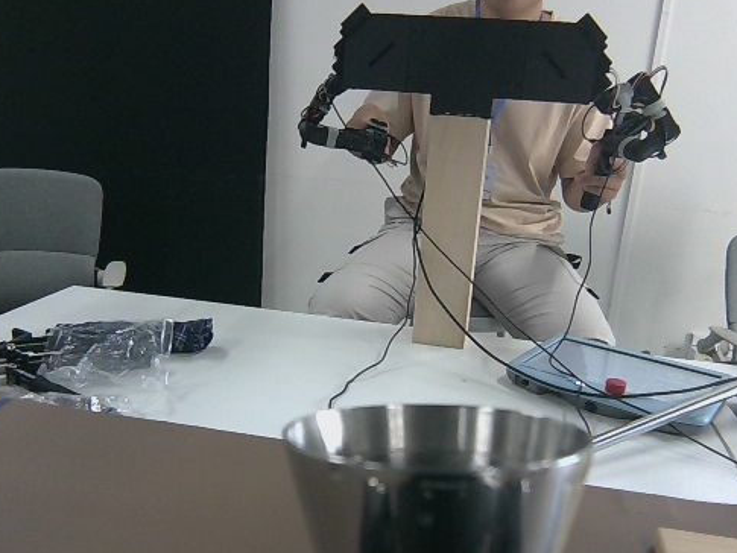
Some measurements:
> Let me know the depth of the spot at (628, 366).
3.6ft
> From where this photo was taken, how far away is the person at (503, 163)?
5.3ft
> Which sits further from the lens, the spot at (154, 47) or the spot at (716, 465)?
the spot at (154, 47)
